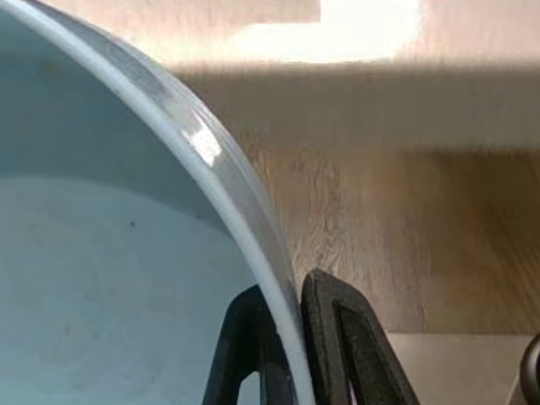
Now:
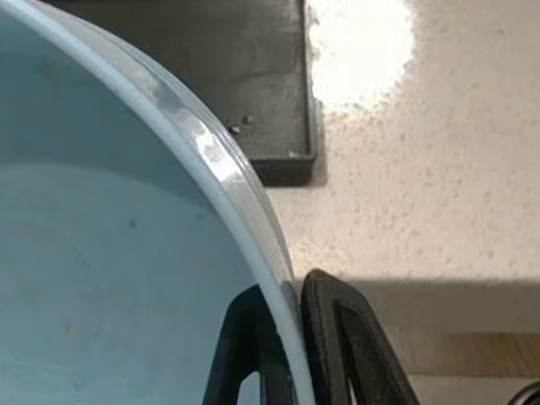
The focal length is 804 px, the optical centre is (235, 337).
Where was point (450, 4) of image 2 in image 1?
out of view
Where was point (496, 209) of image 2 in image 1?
out of view
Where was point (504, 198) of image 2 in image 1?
out of view
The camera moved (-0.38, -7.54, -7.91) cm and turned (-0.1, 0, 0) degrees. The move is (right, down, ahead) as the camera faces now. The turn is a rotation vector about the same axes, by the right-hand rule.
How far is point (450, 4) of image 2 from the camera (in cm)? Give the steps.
In image 1: out of view, so can't triangulate
Depth by eye ~ 55.4 cm
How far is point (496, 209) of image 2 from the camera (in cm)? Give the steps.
In image 1: out of view, so can't triangulate
Depth by eye ~ 41.3 cm
